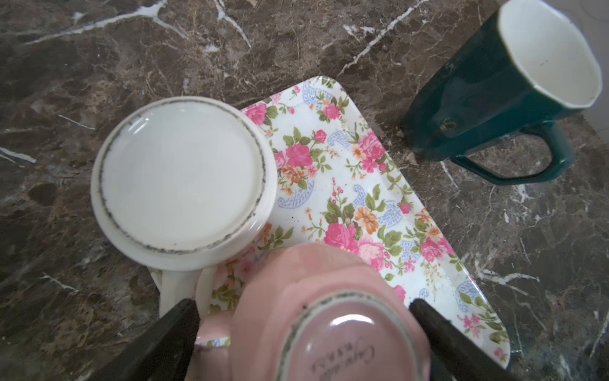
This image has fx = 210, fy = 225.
Suppose two grippers wait at opposite side edges of the image. Which one, left or right, has the shorter reach to the white mug? -> left
Is the pixel column number of the white mug lower than that of the image's centre column? -> yes
